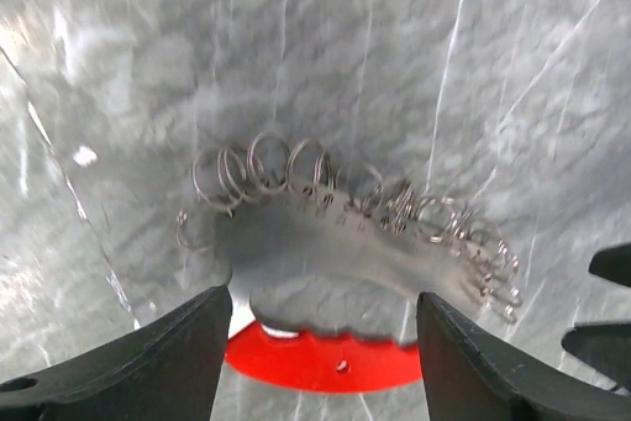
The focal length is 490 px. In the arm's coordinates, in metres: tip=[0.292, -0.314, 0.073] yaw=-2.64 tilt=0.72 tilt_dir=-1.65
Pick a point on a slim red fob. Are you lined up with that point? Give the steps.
Slim red fob: at (319, 366)
Spot straight below the gripper: (265, 246)
Error right in the image ≈ 0.023 m
Error up in the image ≈ -0.062 m
Image right, in the arm's axes = (cos(yaw), sin(yaw)) = (cos(-2.64), sin(-2.64)) = (-0.877, -0.481)
Image up, in the arm's axes = (-sin(yaw), cos(yaw)) = (0.481, -0.877)
Move = error right · image right + error up · image up = 0.023 · (-0.877, -0.481) + (-0.062) · (0.481, -0.877) = (-0.050, 0.043) m
New position = tip + move = (0.292, -0.314) + (-0.050, 0.043) = (0.242, -0.271) m
Length of the move = √((-0.050)² + 0.043²) = 0.066 m
Lined up (within 0.02 m)? 0.066 ≥ 0.02, so no
